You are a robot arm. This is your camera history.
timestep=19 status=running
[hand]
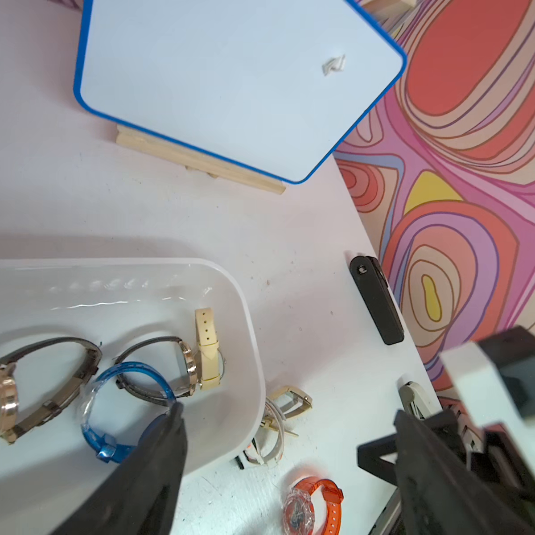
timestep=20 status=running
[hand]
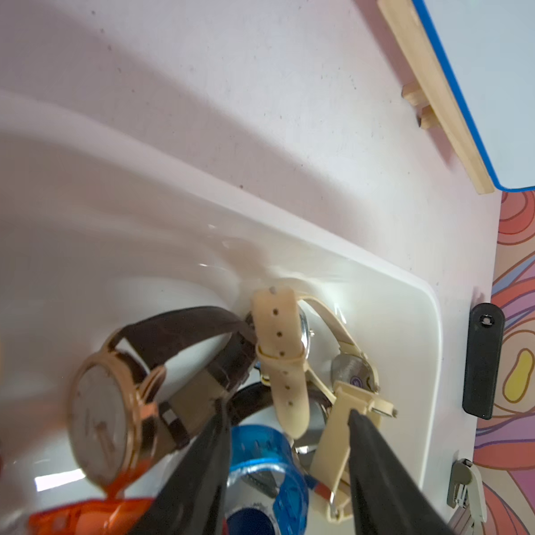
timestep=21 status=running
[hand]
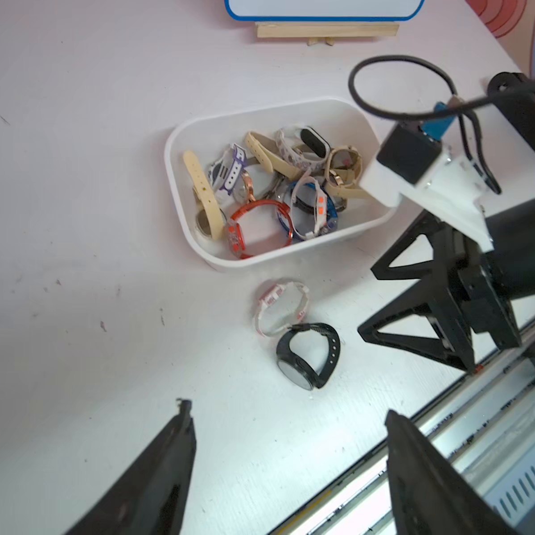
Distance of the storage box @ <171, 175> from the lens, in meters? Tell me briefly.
About 0.296 metres.
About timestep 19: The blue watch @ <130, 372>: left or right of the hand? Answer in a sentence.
The answer is left.
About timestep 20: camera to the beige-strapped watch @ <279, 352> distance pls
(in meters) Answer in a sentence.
The depth is 0.102 metres.
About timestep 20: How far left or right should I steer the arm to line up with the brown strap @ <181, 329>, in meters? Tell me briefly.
0.036 metres left or so.
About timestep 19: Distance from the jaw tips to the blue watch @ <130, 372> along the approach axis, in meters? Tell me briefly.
About 0.135 metres, forward only.
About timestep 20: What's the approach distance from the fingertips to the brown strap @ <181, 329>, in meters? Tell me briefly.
0.020 metres or so.
